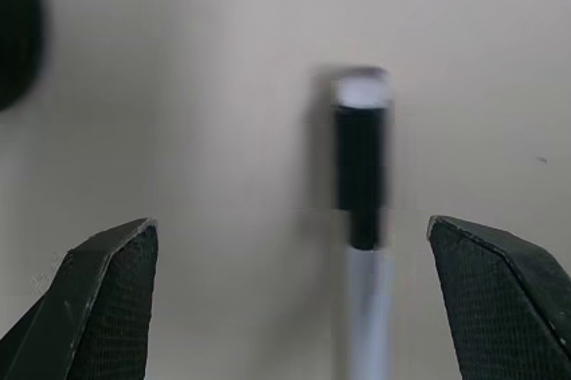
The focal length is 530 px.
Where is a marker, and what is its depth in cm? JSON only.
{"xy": [362, 101], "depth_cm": 10.8}
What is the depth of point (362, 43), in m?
0.111
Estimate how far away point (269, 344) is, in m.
0.141
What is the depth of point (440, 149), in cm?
11.2
